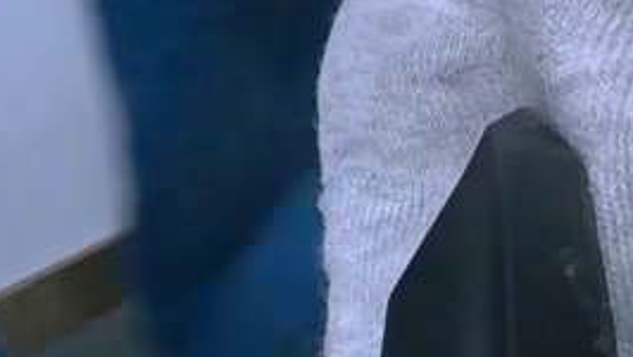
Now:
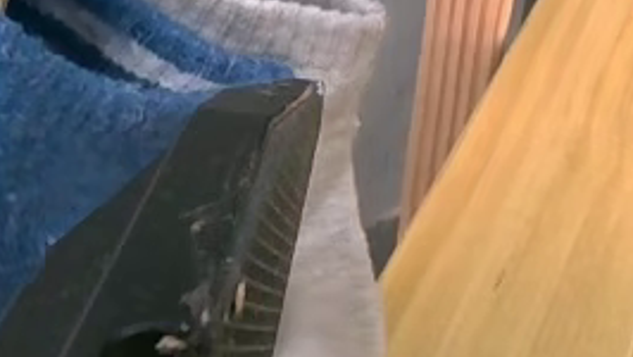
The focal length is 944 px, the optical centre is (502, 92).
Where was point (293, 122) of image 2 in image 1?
on the gripper
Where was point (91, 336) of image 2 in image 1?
on the gripper
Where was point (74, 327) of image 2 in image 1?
on the gripper
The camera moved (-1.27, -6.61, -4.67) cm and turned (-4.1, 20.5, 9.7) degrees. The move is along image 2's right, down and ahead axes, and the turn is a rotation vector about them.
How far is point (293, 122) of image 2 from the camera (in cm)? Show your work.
In image 1: it moves with the camera, so can't triangulate
Estimated depth ≈ 8.8 cm
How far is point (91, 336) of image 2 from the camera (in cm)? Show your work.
In image 1: it moves with the camera, so can't triangulate
Estimated depth ≈ 6.0 cm
